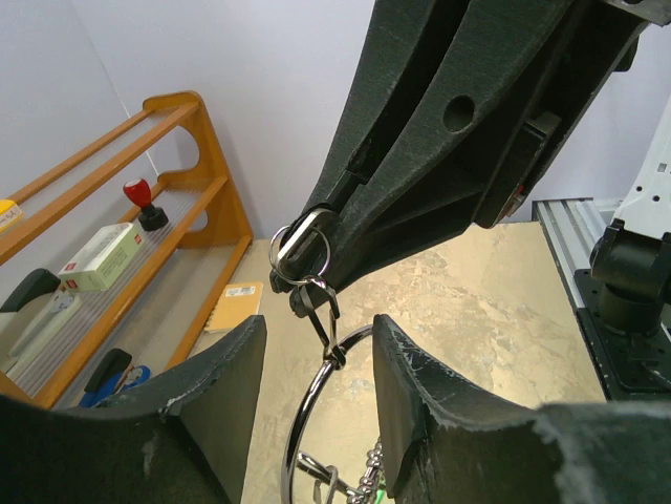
deeper of the spot at 569,206 and the spot at 537,269: spot at 569,206
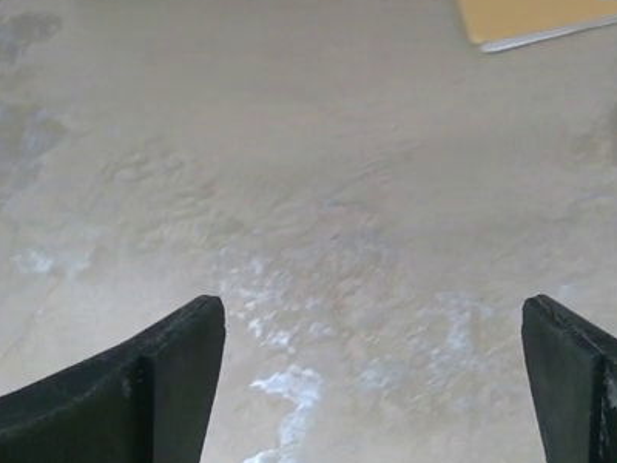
deeper of the spot at 469,395 and the spot at 224,260: spot at 224,260
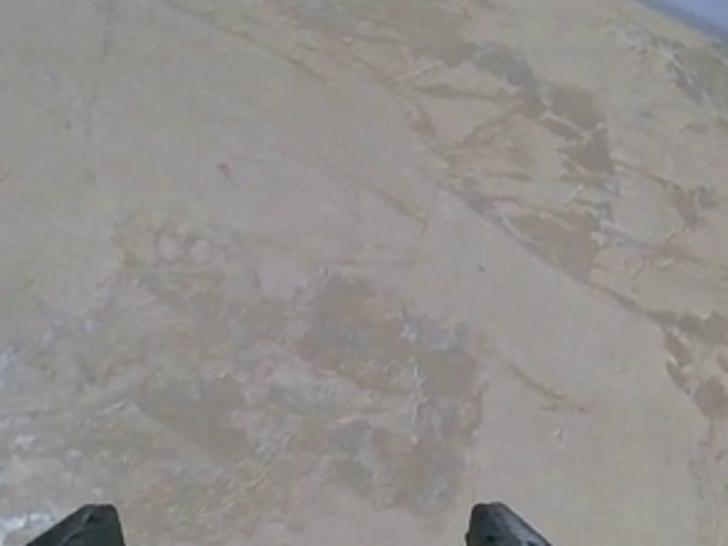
deeper of the spot at 23,379 and the spot at 425,411: spot at 425,411
